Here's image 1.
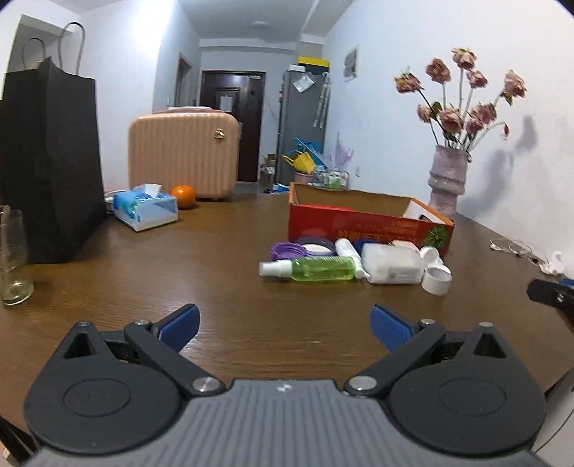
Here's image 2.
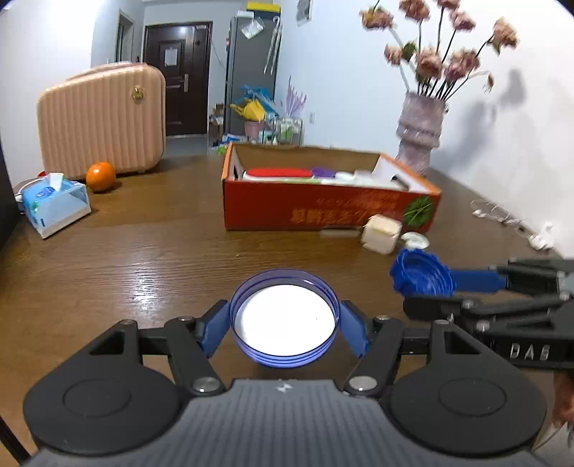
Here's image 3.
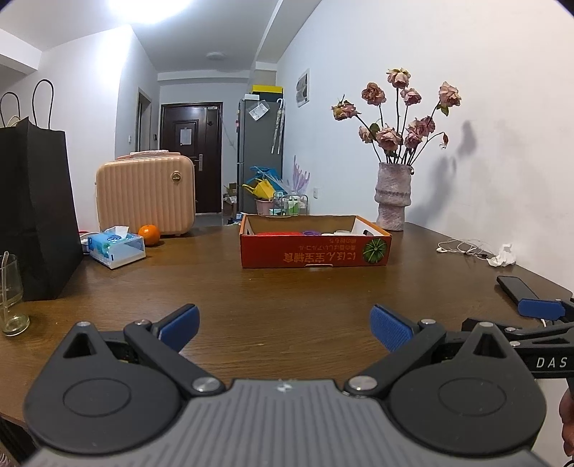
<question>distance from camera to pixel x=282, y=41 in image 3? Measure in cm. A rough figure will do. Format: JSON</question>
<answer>{"value_cm": 266}</answer>
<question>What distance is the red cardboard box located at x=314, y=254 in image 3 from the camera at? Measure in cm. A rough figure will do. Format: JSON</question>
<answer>{"value_cm": 54}</answer>
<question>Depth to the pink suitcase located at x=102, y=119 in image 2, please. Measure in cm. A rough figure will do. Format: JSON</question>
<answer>{"value_cm": 41}</answer>
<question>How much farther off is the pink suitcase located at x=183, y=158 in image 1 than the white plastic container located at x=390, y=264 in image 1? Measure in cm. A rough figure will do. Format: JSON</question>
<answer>{"value_cm": 28}</answer>
